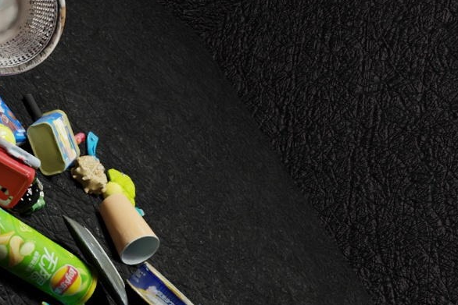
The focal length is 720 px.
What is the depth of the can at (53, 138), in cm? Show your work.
Opposite edges: (43, 114), (63, 171)
True size across the line of sight ≈ 11.0 cm
Apparent size = √((63 - 43)² + (171 - 114)²) = 60 px
Depth = focal length · true size / apparent size = 720 · 11.0 / 60 = 132.0 cm
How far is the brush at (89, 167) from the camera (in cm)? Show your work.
Opposite edges: (87, 133), (101, 194)
True size across the line of sight ≈ 12.7 cm
Apparent size = √((101 - 87)² + (194 - 133)²) = 63 px
Depth = focal length · true size / apparent size = 720 · 12.7 / 63 = 145.1 cm
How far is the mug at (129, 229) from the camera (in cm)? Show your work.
Opposite edges: (102, 200), (148, 259)
True size across the line of sight ≈ 13.8 cm
Apparent size = √((148 - 102)² + (259 - 200)²) = 75 px
Depth = focal length · true size / apparent size = 720 · 13.8 / 75 = 132.5 cm
